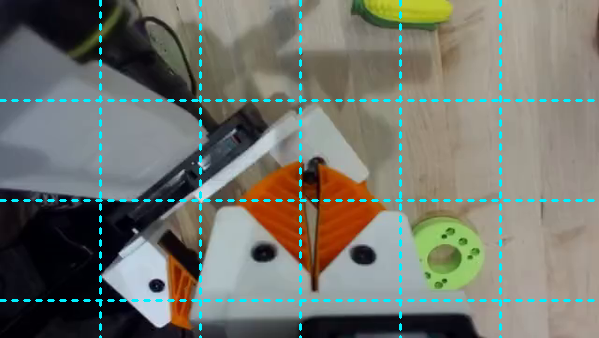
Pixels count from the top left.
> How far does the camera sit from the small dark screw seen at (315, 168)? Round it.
19 cm
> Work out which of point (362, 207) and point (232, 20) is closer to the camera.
Point (362, 207)
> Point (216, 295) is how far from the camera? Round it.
12 cm
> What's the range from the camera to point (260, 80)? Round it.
36 cm
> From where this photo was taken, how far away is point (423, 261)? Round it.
39 cm
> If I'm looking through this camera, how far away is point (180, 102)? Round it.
19 cm
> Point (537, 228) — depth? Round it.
39 cm
